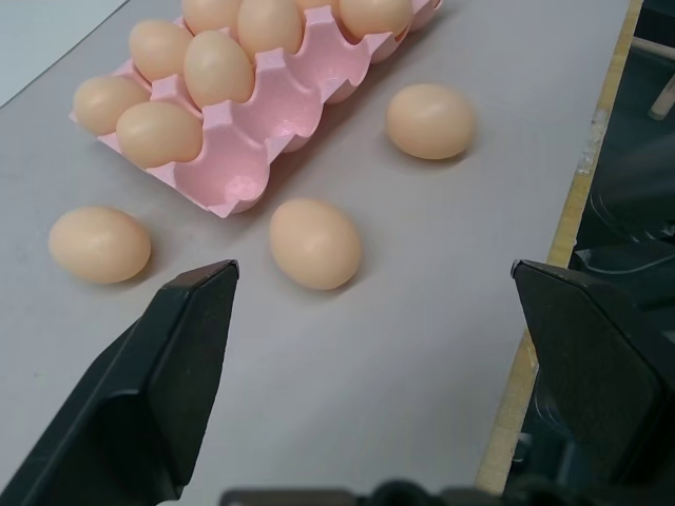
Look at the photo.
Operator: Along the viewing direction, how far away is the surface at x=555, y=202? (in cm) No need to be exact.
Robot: Estimated at 21cm.
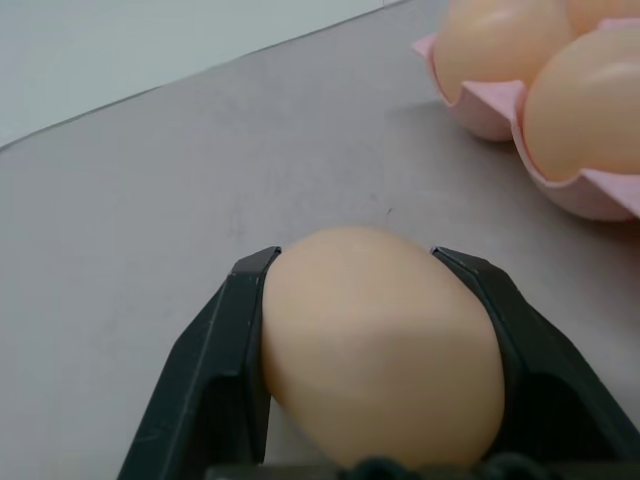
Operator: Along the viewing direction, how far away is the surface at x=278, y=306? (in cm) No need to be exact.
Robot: Estimated at 7cm.
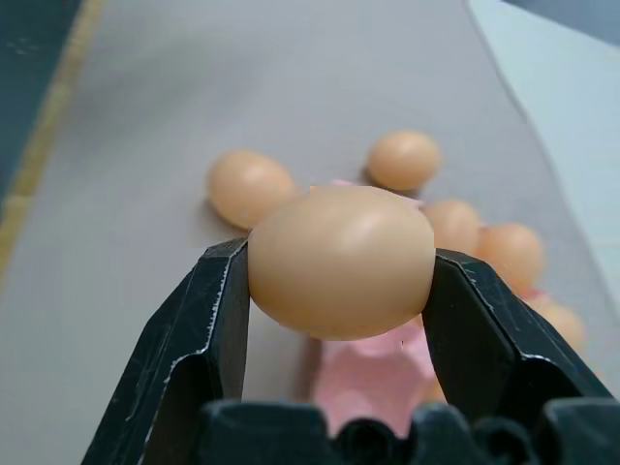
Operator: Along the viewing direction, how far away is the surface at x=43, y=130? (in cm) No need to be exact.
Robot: Estimated at 20cm.
